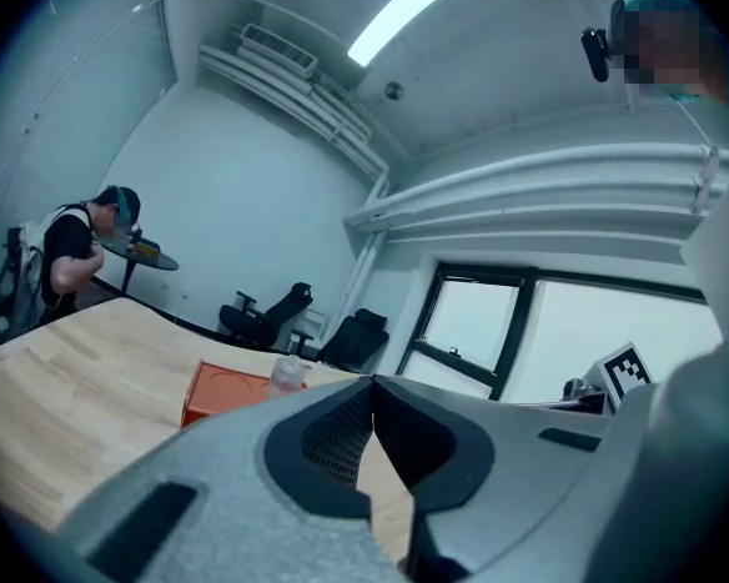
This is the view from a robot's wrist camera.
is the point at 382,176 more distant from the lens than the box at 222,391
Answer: yes
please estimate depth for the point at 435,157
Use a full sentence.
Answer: Measured from the camera, the point at 435,157 is 2.03 metres away.
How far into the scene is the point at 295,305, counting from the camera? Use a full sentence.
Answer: The distance between the camera and the point at 295,305 comes out to 1.88 metres.
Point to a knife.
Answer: I can't tell, because I don't see any knife.
